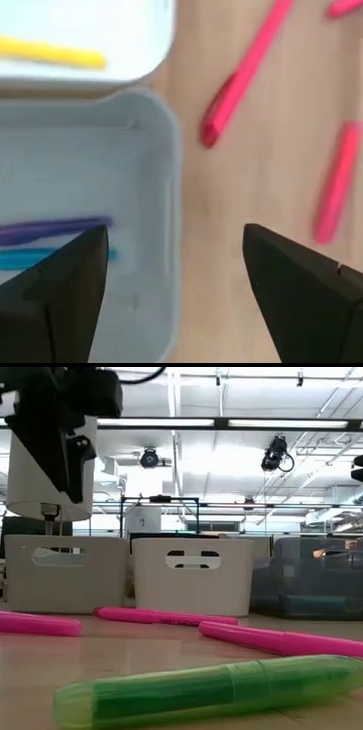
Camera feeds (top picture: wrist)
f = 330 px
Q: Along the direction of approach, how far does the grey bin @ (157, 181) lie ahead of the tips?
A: roughly 12.1 centimetres
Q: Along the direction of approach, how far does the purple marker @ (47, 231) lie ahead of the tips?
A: roughly 10.8 centimetres
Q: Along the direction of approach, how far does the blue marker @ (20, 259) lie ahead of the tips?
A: roughly 9.9 centimetres
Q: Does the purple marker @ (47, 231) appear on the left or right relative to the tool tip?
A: left
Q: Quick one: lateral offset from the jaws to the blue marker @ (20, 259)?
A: left: 10.0 centimetres
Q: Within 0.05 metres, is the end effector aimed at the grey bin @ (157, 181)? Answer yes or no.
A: yes
